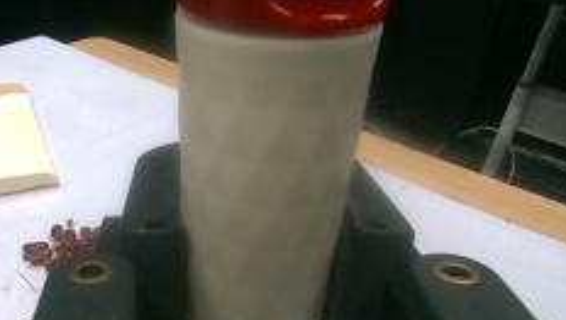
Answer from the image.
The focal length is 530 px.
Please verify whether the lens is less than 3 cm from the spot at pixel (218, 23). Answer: No.
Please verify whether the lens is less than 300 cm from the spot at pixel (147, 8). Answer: Yes.
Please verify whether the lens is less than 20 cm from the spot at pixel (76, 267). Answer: Yes.
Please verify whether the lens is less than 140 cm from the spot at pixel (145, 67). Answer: Yes.
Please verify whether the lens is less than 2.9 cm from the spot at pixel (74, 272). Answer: No.
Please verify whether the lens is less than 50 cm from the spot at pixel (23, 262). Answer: Yes.
